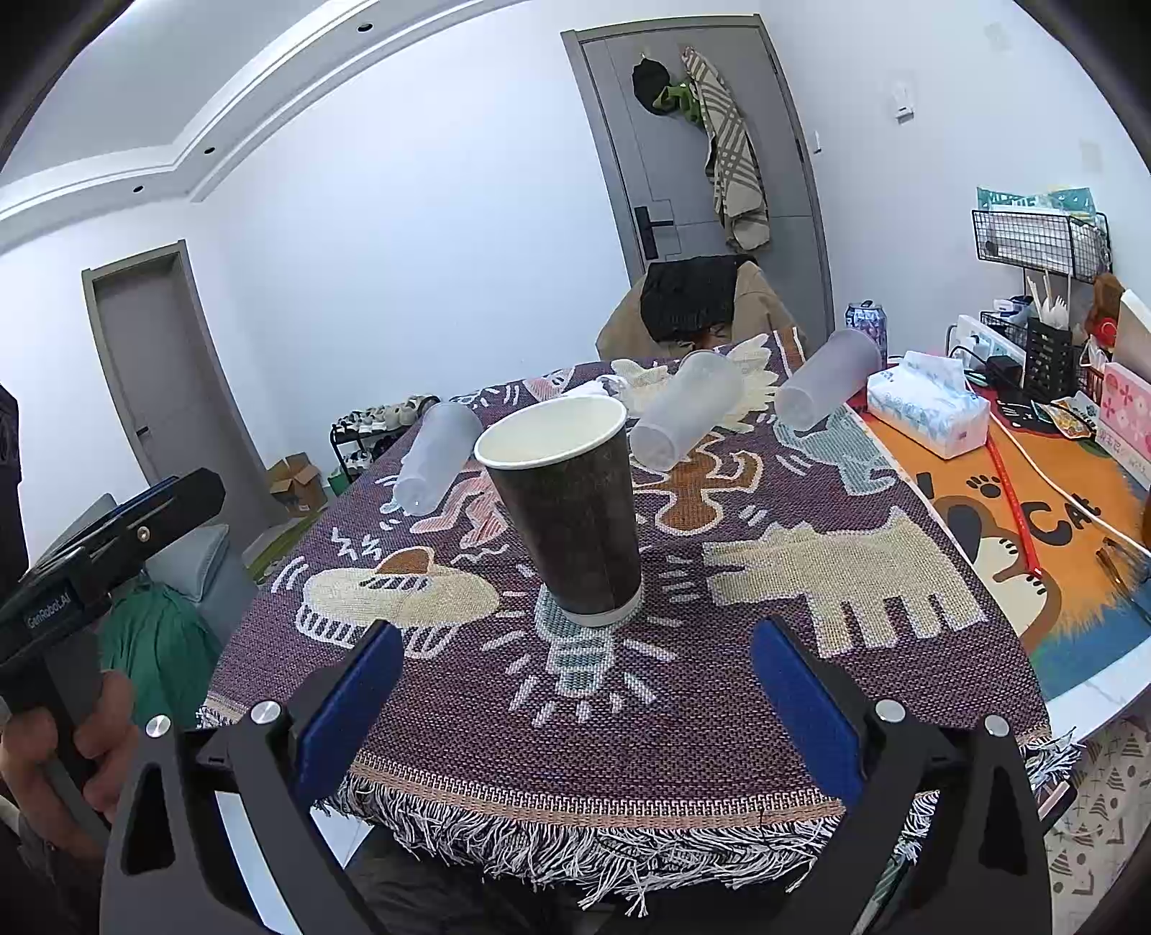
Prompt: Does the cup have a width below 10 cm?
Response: Yep.

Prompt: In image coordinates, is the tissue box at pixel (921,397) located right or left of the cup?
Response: Right.

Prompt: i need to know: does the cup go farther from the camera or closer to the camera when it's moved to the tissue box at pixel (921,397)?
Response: Farther.

